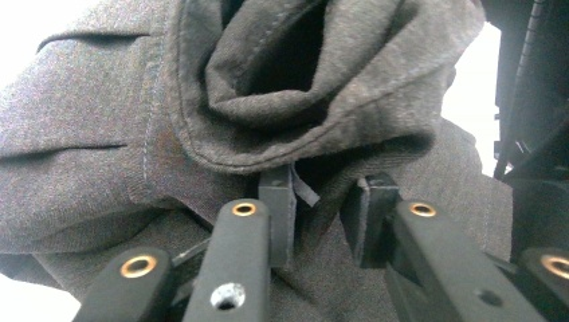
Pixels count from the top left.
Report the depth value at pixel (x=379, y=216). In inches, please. 3.1 in
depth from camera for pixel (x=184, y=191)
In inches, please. 3.9 in
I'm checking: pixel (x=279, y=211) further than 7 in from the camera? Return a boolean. False
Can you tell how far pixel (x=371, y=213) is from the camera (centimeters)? 7.7 cm
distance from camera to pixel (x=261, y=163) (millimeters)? 82 mm
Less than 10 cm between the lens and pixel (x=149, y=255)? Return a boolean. True
